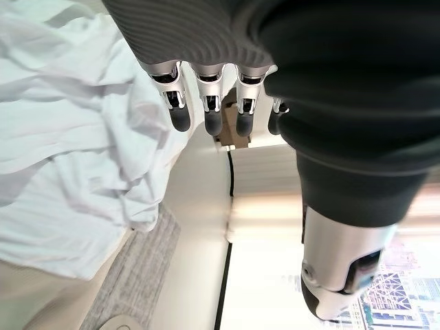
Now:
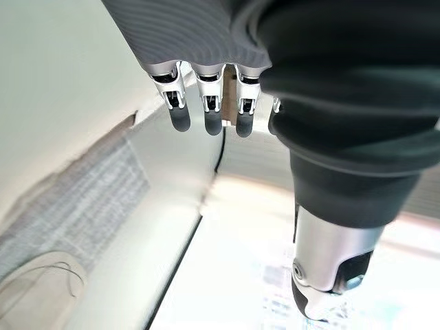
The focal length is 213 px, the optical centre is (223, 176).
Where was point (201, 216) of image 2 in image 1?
[230, 243]
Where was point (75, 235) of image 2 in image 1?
[129, 295]
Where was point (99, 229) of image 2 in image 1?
[147, 282]
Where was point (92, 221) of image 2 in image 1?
[140, 277]
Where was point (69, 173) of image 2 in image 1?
hidden
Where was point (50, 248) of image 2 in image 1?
[110, 314]
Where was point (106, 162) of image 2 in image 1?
hidden
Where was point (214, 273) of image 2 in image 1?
[260, 300]
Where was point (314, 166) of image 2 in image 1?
on the gripper
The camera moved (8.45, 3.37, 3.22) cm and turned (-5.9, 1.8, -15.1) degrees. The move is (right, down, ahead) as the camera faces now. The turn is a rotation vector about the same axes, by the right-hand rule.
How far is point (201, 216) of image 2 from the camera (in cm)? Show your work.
Match in image 1: (230, 243)
Lens distortion: small
With the camera's turn undone = (230, 243) rotated by (5.9, -1.8, 15.1) degrees = (209, 219)
Disparity in x = 209 - 201 = 8 px, too small to triangulate
Estimated depth ≈ 230.8 cm
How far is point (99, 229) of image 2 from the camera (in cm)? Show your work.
Match in image 1: (147, 282)
Lens distortion: small
With the camera's turn undone = (147, 282) rotated by (5.9, -1.8, 15.1) degrees = (121, 234)
Disparity in x = 121 - 99 = 22 px
Pixels from centre = 121 - 223 = -102 px
Depth = (focal length * move right - pixels from centre * move ahead) / disparity = (213 * 8.45 - (-102) * 3.22) / 22 = (1799.85 - (-328.44)) / 22 = 2128.29 / 22 = 96.7 cm
